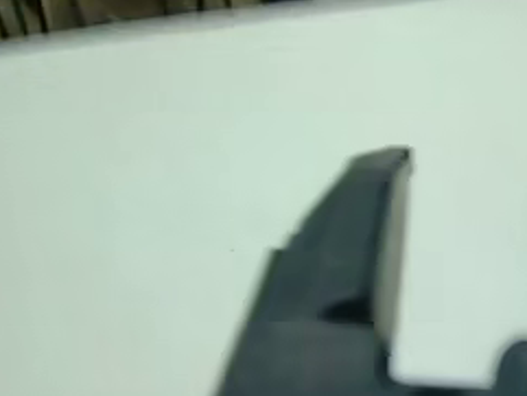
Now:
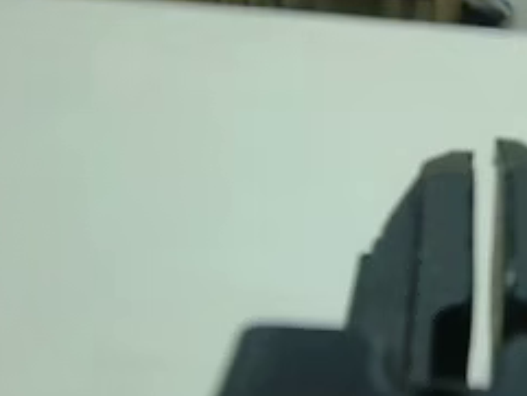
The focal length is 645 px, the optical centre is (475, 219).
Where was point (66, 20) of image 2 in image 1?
out of view
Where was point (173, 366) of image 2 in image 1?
out of view
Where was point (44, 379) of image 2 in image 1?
out of view
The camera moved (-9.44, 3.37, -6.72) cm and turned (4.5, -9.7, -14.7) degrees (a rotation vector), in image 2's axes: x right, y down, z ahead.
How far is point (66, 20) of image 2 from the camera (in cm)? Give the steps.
Match in image 1: out of view, so can't triangulate
Estimated depth ≈ 51.5 cm
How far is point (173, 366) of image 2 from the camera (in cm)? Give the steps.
Match in image 1: out of view, so can't triangulate
Estimated depth ≈ 24.7 cm
